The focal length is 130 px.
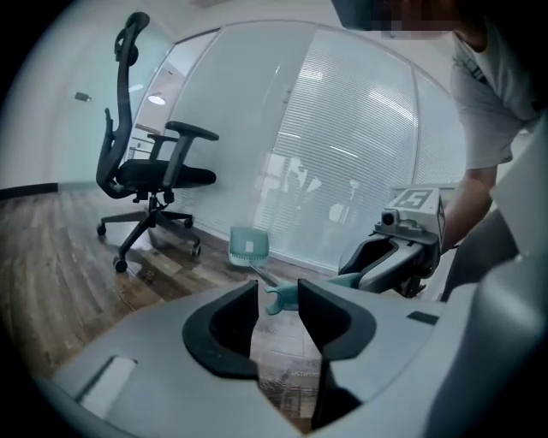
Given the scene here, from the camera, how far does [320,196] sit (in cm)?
82.3

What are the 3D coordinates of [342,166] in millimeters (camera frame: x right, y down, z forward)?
(445, -345, 769)

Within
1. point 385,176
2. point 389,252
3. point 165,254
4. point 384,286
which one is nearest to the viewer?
point 384,286

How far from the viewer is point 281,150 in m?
0.802

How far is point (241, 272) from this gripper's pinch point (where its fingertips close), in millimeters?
628

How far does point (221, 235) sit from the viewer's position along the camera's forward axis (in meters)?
0.943

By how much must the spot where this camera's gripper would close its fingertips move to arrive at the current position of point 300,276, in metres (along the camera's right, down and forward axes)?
(0.150, 0.321, 0.660)

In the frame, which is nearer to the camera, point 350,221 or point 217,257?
point 217,257

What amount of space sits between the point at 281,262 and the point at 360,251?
2.560ft

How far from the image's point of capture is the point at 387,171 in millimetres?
725

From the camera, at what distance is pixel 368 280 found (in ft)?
0.320

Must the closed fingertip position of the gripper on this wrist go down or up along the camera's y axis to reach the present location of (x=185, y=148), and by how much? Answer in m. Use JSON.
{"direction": "up", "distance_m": 0.339}

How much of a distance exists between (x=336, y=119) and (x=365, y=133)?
0.230 m

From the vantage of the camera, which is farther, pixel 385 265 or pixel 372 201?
pixel 372 201

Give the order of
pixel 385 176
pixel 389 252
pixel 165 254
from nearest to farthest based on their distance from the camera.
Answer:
pixel 389 252, pixel 165 254, pixel 385 176

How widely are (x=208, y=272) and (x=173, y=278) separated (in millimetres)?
168

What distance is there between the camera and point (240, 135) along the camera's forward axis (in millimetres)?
817

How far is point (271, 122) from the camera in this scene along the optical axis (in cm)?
77.5

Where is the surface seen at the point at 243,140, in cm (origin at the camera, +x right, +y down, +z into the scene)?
(-23.1, -55.1, 82.1)

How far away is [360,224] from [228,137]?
3.764ft

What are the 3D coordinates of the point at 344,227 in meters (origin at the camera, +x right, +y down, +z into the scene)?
(0.478, 0.070, 0.837)

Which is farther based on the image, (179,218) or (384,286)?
(179,218)

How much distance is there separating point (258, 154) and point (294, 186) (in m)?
0.335

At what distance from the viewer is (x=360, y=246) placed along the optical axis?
0.153 m

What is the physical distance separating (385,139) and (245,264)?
1.301m

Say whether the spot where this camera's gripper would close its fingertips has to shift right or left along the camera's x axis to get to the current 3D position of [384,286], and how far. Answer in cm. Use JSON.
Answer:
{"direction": "right", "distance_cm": 10.0}

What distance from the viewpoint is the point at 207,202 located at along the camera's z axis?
3.063 feet
